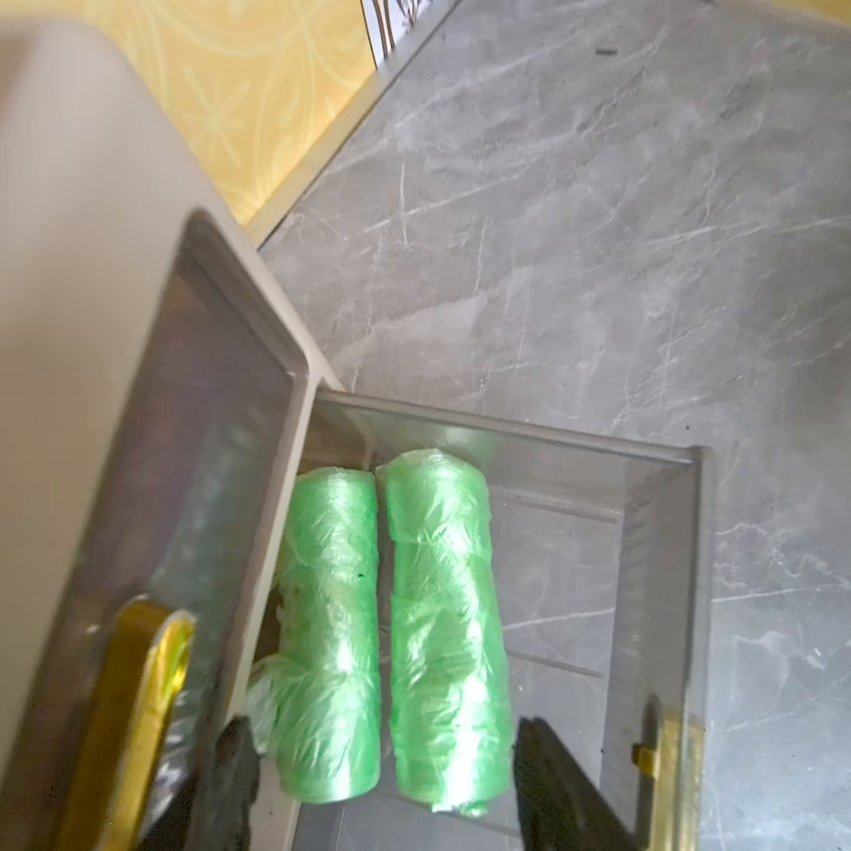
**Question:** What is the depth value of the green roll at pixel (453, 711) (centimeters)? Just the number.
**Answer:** 16.1

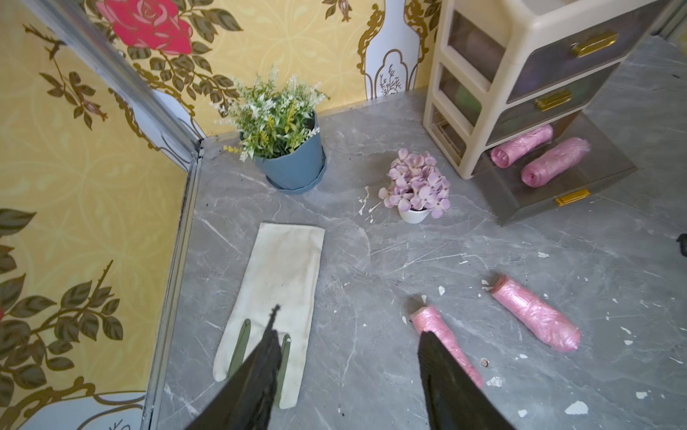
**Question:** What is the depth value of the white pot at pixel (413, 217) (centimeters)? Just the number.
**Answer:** 40.1

